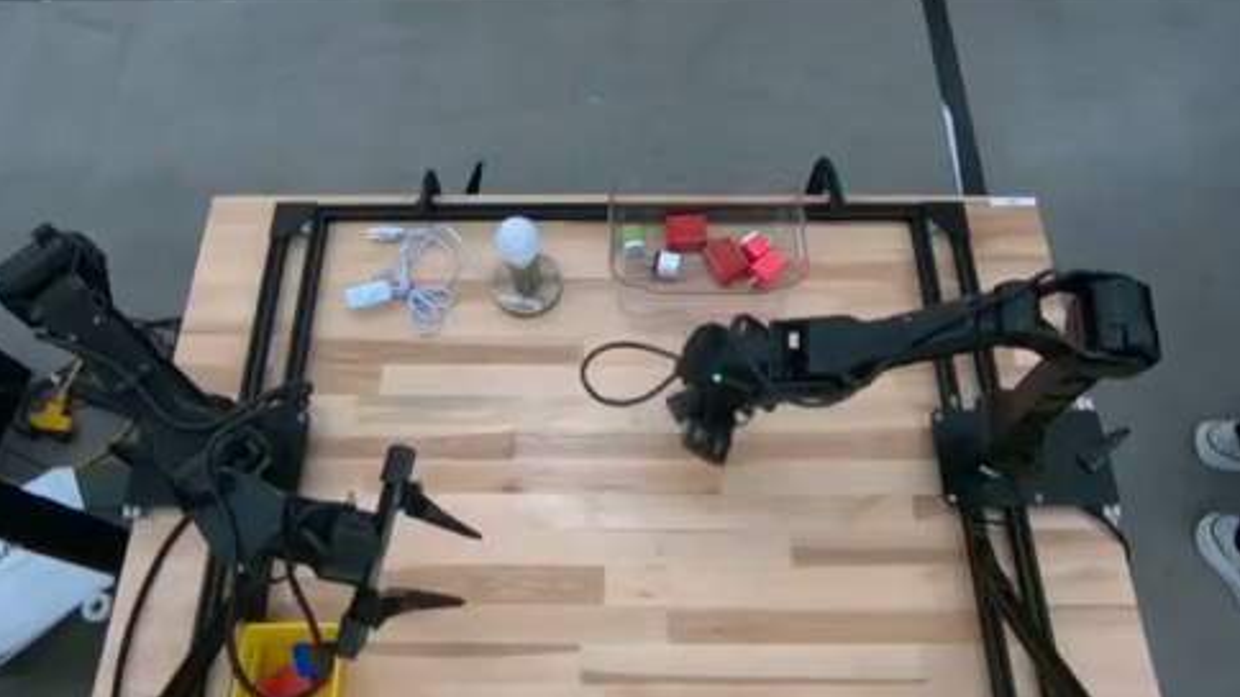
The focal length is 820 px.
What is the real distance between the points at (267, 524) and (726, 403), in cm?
51.8
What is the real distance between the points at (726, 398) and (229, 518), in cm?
53.5
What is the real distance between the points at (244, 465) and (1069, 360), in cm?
69.1
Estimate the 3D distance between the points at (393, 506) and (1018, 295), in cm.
56.4
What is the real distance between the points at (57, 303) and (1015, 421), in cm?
92.0
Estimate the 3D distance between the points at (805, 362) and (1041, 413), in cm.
25.6
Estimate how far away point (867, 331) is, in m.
0.78
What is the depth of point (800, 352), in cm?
81.2
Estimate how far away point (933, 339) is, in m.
0.72
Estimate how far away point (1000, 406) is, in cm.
89.2
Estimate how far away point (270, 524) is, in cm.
61.1
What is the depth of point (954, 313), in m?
0.72
